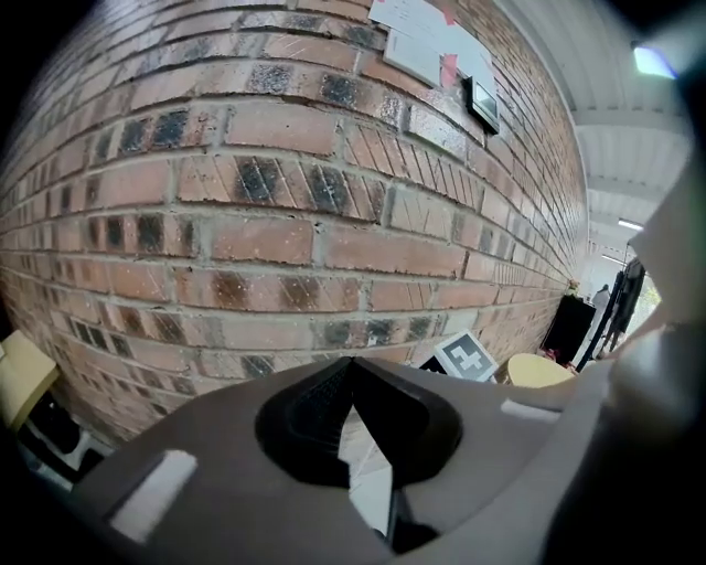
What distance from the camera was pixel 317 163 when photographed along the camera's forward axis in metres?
0.150

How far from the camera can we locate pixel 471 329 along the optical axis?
35.1cm

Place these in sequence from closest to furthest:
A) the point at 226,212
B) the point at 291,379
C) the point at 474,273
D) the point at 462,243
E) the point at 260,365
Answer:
the point at 291,379 < the point at 226,212 < the point at 260,365 < the point at 462,243 < the point at 474,273

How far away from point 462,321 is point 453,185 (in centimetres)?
27.5

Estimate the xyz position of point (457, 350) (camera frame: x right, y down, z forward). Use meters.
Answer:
(0.121, 0.082, 0.169)

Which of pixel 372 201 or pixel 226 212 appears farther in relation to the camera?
pixel 372 201

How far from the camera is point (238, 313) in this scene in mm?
175

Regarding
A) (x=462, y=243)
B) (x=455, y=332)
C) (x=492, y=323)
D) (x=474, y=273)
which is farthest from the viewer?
(x=492, y=323)

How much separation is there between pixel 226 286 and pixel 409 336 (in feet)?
0.928

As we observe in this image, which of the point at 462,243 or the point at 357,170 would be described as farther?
the point at 462,243

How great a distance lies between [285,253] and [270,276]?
0.103 feet

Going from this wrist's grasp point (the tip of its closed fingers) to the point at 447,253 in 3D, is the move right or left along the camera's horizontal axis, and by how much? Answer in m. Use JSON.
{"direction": "right", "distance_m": 0.141}

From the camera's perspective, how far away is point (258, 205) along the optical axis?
0.482 feet

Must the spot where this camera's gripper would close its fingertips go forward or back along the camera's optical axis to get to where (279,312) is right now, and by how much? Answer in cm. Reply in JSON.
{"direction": "forward", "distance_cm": 8.1}

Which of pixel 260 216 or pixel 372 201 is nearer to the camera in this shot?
pixel 260 216

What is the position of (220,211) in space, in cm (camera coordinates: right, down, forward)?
(-13.6, -7.0, 13.5)

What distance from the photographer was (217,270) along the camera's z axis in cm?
15.3

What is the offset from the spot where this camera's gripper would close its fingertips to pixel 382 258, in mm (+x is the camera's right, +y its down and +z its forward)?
(29, -81, 101)

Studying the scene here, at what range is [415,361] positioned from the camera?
12.24 inches

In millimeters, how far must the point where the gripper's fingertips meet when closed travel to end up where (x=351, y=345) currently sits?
141

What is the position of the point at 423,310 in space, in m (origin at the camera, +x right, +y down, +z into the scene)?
(0.117, 0.051, 0.266)

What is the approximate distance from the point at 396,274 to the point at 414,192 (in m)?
0.112

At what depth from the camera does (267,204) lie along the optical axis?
149 millimetres

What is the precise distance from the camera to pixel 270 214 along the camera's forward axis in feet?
0.505

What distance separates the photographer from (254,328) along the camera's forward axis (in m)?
0.187

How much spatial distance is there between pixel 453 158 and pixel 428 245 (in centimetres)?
14.1

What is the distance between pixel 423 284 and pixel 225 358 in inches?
12.19
